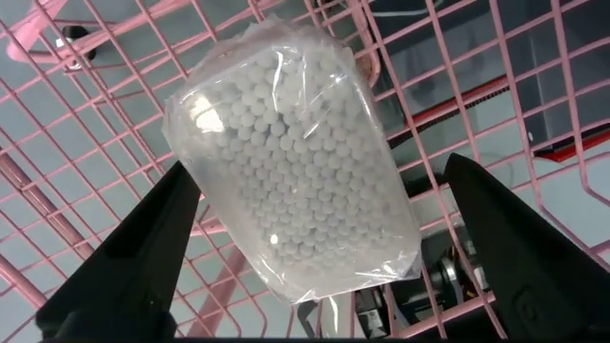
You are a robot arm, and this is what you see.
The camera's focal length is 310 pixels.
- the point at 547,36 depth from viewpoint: 23.7 centimetres
